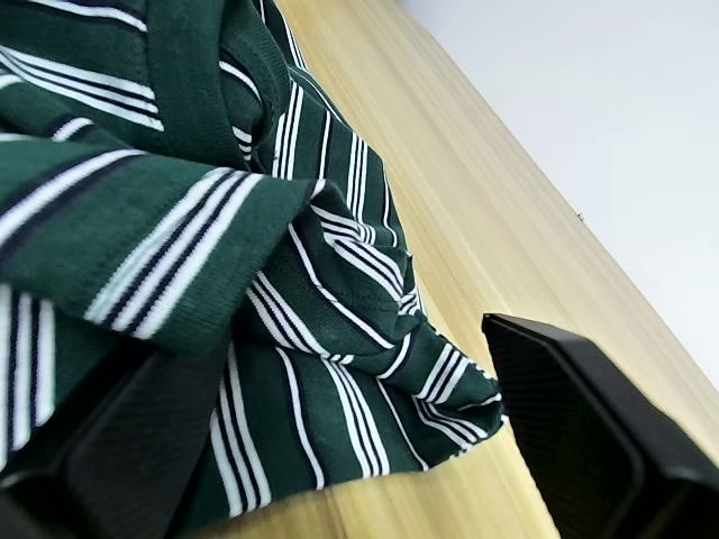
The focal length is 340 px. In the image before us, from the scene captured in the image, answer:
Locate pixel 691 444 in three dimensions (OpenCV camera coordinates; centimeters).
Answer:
(4.6, 2.1, 4.6)

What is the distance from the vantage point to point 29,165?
2.64 inches

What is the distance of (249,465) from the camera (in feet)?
0.324

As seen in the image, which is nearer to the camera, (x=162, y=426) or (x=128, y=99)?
(x=162, y=426)

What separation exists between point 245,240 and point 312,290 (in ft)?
0.166

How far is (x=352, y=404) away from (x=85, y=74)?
5.57 inches

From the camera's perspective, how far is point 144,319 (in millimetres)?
64

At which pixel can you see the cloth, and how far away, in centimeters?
(226, 226), 7.4 centimeters

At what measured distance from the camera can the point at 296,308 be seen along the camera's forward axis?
121 millimetres

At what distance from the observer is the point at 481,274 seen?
10.71 inches

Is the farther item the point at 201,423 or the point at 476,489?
the point at 476,489

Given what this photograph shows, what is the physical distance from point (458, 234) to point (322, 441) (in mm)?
225

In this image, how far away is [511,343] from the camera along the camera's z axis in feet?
0.267

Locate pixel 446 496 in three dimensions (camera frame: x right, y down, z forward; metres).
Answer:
(0.034, 0.082, 0.136)

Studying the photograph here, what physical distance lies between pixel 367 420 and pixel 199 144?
0.377 ft

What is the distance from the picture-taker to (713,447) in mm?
375

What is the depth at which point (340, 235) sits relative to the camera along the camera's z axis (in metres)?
0.132

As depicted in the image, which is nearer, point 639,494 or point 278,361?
point 639,494
